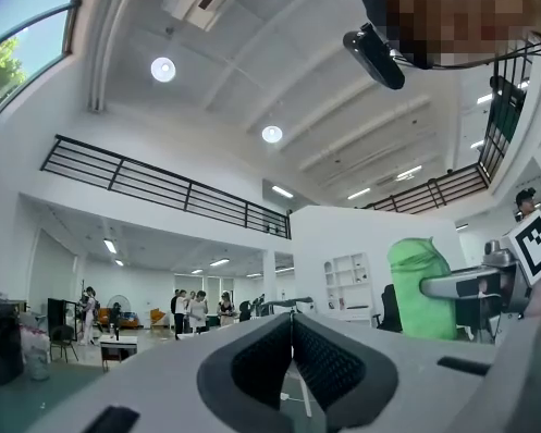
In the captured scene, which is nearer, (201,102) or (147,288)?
(201,102)

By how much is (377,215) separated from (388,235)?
543 millimetres

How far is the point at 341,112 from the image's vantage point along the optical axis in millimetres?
4708

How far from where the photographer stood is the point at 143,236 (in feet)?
11.577

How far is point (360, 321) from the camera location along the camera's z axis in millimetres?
2717

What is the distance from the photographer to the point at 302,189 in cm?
681.0

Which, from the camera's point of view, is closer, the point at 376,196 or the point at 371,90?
the point at 371,90

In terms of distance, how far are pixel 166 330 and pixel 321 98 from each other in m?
10.018

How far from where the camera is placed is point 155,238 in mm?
3659

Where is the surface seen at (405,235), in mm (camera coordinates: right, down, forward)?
(2827, 343, 2777)

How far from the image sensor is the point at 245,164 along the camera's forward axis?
16.761 feet

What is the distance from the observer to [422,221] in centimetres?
259.5

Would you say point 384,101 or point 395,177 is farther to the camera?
point 395,177

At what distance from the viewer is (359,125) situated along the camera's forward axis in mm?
5052

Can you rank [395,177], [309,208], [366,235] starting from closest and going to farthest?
[366,235]
[309,208]
[395,177]

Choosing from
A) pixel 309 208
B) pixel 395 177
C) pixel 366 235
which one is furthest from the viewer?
pixel 395 177

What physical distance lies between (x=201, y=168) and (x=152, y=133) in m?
1.482

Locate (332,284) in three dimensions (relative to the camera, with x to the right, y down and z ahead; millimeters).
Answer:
(1443, 1587, 3452)

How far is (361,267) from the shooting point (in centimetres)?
312.6

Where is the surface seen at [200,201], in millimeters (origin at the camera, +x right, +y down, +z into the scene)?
(-1637, -363, 3770)

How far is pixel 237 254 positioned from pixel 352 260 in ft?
11.213

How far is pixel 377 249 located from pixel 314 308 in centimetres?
212.6

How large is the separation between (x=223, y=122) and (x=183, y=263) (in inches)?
204.11
